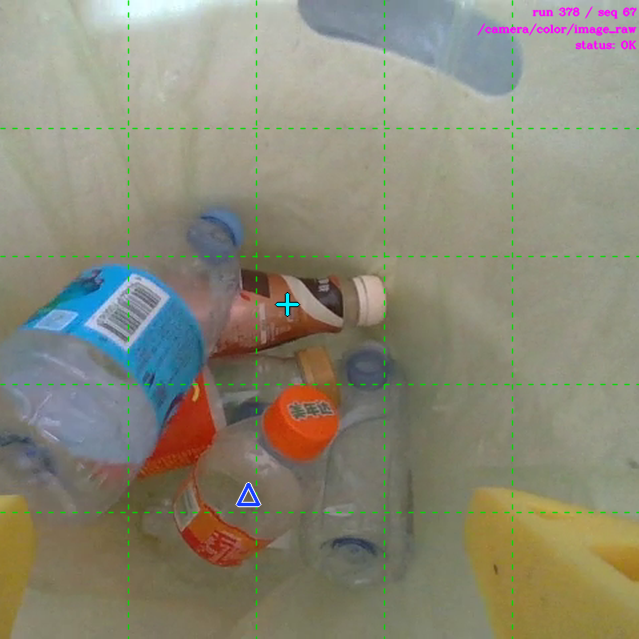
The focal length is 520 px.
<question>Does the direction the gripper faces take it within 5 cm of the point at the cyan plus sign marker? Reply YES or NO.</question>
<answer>NO</answer>
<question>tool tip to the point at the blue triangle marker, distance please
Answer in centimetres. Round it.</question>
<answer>Roughly 14 cm</answer>
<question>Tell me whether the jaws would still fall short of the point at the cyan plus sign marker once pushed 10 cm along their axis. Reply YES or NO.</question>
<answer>YES</answer>
